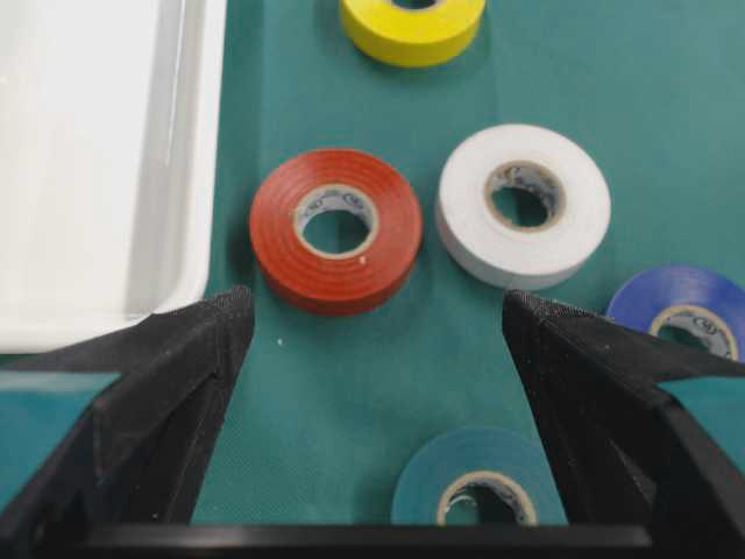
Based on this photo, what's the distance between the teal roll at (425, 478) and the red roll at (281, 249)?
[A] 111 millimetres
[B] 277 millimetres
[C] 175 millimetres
[A] 111 millimetres
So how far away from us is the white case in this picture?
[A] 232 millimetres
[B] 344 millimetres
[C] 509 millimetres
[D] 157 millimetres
[B] 344 millimetres
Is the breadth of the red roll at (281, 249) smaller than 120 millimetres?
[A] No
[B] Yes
[B] Yes
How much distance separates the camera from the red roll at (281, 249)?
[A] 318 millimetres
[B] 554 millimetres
[A] 318 millimetres
